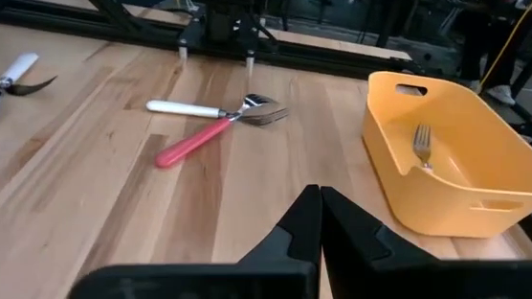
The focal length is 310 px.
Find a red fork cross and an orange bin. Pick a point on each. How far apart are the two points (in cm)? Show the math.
Red fork cross: at (216, 124), depth: about 35.8 cm
Orange bin: at (460, 158), depth: about 38.8 cm
Gap in the image plane: about 30.1 cm
Depth gap = 38.8 - 35.8 = 3.0 cm
Total distance = sqrt(gap in the image plane^2 + depth gap^2) = sqrt(30.1^2 + 3.0^2) = 30.2 cm
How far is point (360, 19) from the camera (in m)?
3.466
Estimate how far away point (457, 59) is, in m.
3.142
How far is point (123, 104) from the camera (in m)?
0.373
